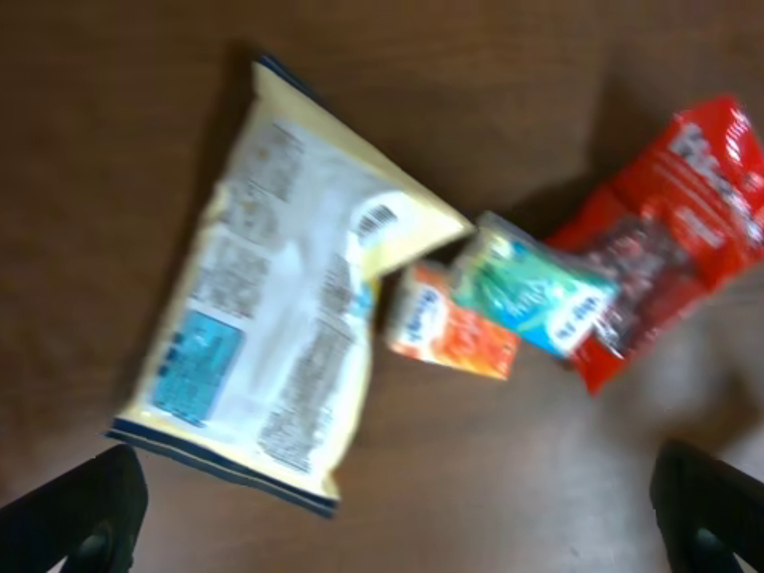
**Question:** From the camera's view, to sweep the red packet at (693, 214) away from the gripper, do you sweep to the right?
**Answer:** Yes

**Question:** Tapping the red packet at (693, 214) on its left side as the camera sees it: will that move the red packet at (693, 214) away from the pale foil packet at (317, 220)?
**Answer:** Yes

